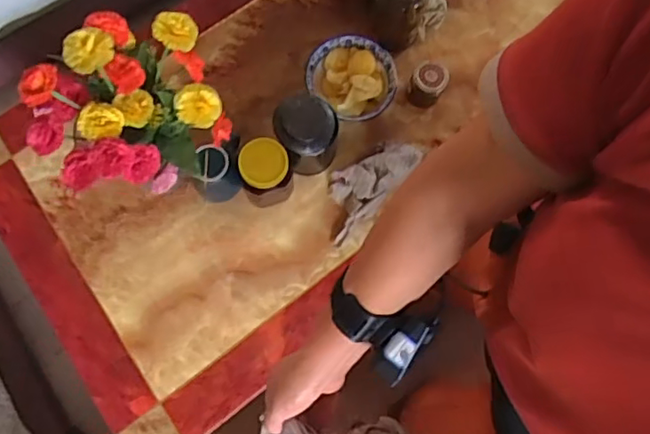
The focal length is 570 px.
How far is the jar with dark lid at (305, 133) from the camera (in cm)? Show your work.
Endpoints: (305, 90), (305, 175)
Actual span ≈ 13.9 cm
Span in the image = 175 - 90 = 85 px
Distance = focal length × actual span / span in the image = 570 × 13.9 / 85 = 93.2 cm
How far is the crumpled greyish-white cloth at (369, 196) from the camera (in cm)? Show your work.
Endpoints: (417, 144), (334, 245)
Actual span ≈ 22.1 cm
Span in the image = √((417 - 334)² + (245 - 144)²) = 131 px
Distance = focal length × actual span / span in the image = 570 × 22.1 / 131 = 96.2 cm
